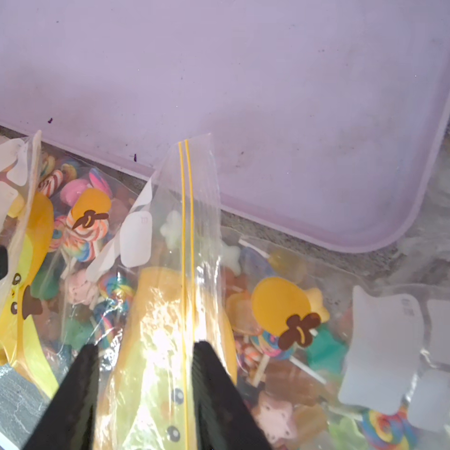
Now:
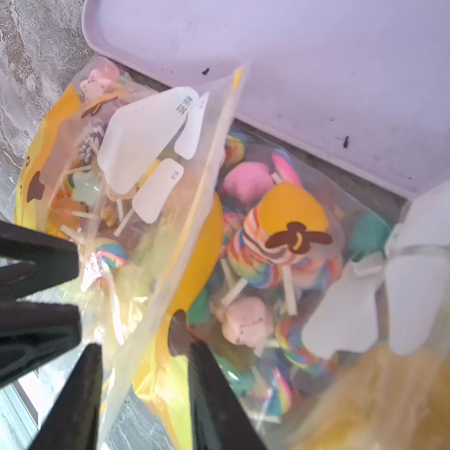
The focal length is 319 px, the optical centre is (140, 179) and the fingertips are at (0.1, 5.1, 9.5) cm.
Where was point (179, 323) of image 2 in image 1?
[27, 294]
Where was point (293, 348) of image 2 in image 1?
[110, 296]
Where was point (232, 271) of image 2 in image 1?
[67, 255]
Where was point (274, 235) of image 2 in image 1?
[77, 221]
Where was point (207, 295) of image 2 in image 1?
[54, 277]
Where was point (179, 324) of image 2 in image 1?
[27, 295]
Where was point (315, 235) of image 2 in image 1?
[99, 215]
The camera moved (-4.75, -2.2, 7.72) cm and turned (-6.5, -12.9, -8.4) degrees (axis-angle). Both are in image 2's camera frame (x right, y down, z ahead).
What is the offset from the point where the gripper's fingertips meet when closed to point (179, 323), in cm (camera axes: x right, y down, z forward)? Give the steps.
Match in image 1: (27, 294)
Lens distortion: small
With the camera's turn undone = (27, 294) rotated by (6.5, 12.9, 8.4) degrees = (94, 238)
Disparity in x = 94 - 179 = -85 px
Pixels from centre = 94 - 140 = -46 px
Depth = (focal length * move right - pixels from centre * move ahead) / disparity = (319 * (-4.75) - (-46) * 7.72) / (-85) = (-1515.25 - (-355.12)) / (-85) = -1160.13 / (-85) = 13.6 cm
Right of the camera ≈ 1.7 cm
Down from the camera ≈ 5.7 cm
From the fingertips = (right, down, depth) - fingertips = (1.7, 5.7, 13.6) - (0.1, 5.1, 9.5) = (1.6, 0.6, 4.1) cm
Between the fingers? no
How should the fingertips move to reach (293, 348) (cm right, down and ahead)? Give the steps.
Match in image 1: (110, 296)
Lens distortion: small
With the camera's turn undone = (110, 296) rotated by (6.5, 12.9, 8.4) degrees = (168, 256)
Disparity in x = 168 - 293 = -125 px
Pixels from centre = 168 - 140 = 28 px
Depth = (focal length * move right - pixels from centre * move ahead) / disparity = (319 * (-4.75) - 28 * 7.72) / (-125) = (-1515.25 - 216.16) / (-125) = -1731.41 / (-125) = 13.9 cm
Right of the camera ≈ 6.7 cm
Down from the camera ≈ 6.9 cm
From the fingertips = (right, down, depth) - fingertips = (6.7, 6.9, 13.9) - (0.1, 5.1, 9.5) = (6.6, 1.8, 4.4) cm
Between the fingers? no
